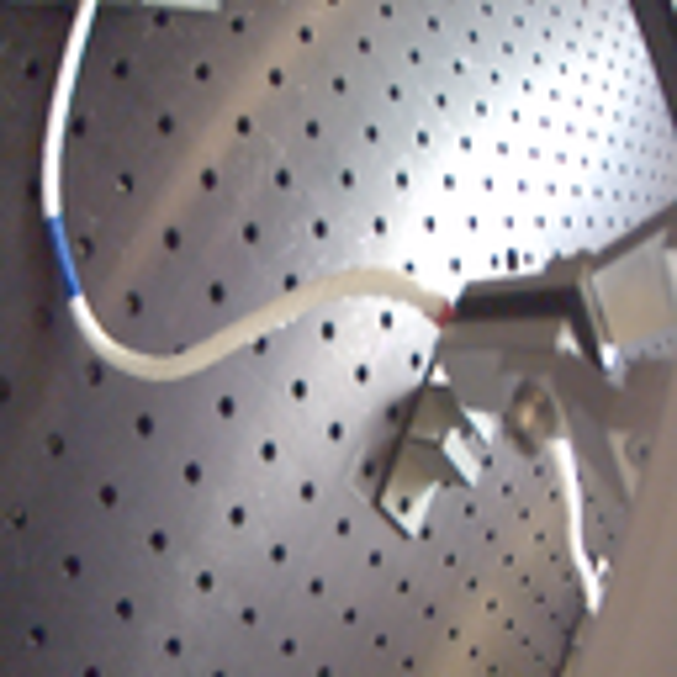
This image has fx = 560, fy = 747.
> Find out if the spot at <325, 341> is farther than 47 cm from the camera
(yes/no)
no
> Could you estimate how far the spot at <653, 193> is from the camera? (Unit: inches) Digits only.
18.4
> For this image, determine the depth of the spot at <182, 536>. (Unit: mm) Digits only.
213
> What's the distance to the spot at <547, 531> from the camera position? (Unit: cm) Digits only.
36.1
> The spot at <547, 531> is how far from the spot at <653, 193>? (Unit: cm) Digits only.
27.7
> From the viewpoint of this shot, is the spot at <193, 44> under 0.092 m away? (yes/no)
no
